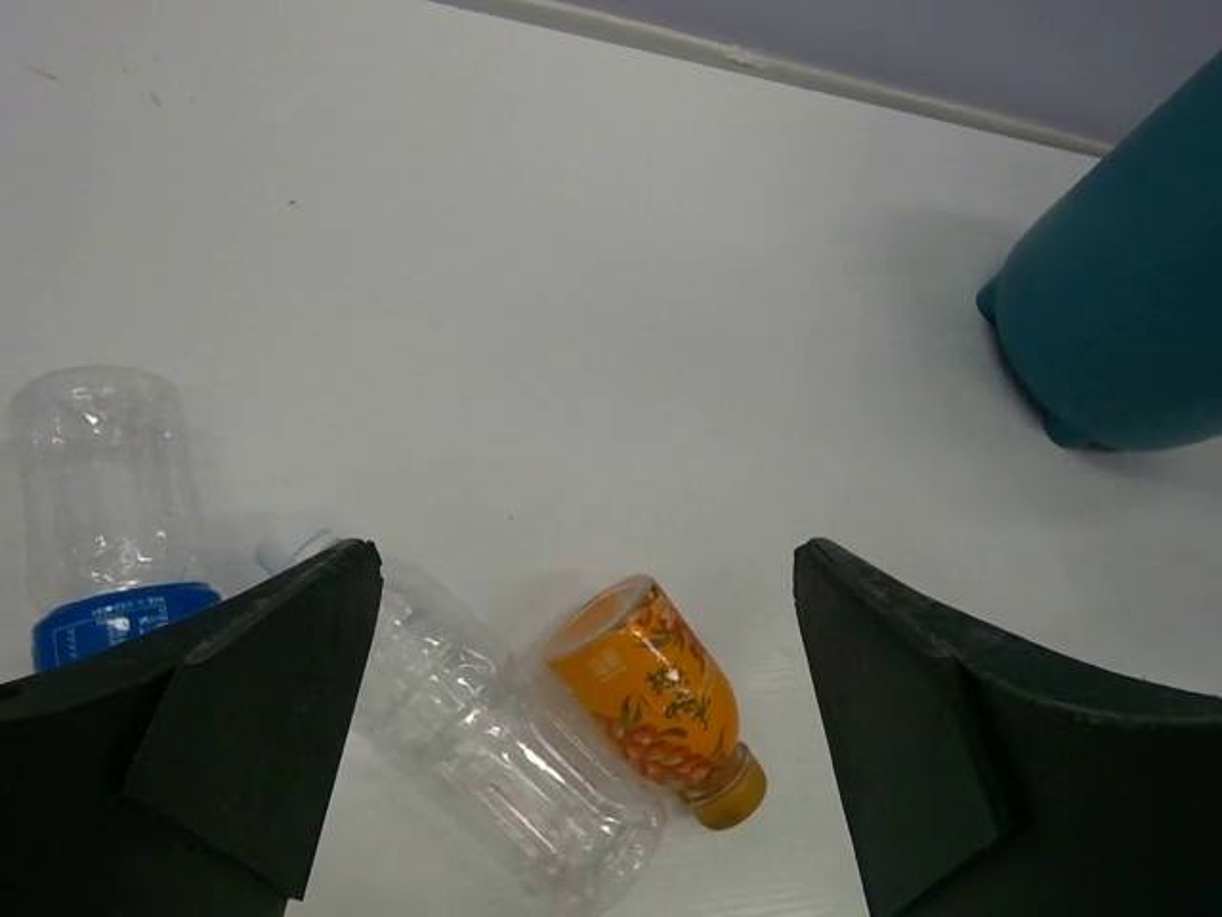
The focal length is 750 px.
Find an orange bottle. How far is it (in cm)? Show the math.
Pixel: (625, 654)
Edge pixels: (619, 750), (719, 667)
Size in pixels = sqrt((719 - 619)^2 + (750 - 667)^2) = 130 px
Actual size ≈ 5.8 cm
Distance = focal length * actual size / size in pixels = 750 * 5.8 / 130 = 33.5 cm
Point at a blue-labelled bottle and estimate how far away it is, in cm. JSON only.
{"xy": [100, 430], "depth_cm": 34.1}
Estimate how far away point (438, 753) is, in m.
0.34
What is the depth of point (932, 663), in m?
0.09
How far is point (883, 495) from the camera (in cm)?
48.8
